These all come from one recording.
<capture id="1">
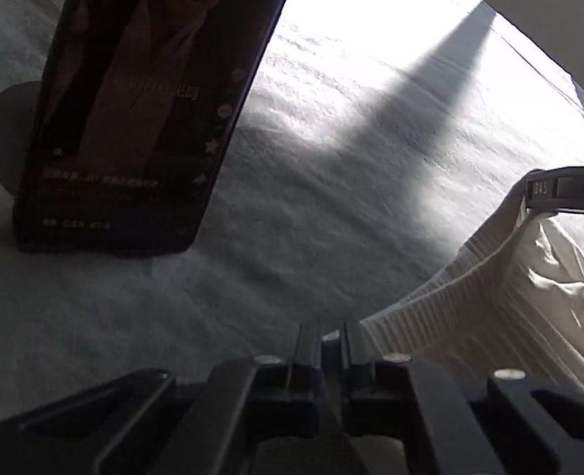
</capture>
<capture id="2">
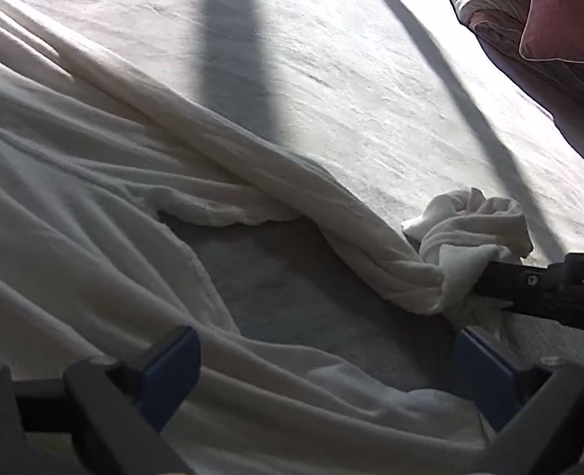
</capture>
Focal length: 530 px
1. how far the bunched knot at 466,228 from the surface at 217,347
0.156 m
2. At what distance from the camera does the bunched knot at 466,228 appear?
0.269 m
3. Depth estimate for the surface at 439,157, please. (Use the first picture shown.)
0.371 m
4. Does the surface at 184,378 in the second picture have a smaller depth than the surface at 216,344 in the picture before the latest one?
yes
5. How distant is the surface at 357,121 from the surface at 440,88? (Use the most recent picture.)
0.201 m
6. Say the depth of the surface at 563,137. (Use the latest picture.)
0.687 m
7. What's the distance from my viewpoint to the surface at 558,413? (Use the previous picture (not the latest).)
0.079 m
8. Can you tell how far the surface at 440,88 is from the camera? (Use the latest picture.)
0.537 m
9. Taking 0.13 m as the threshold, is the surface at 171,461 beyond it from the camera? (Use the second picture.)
no
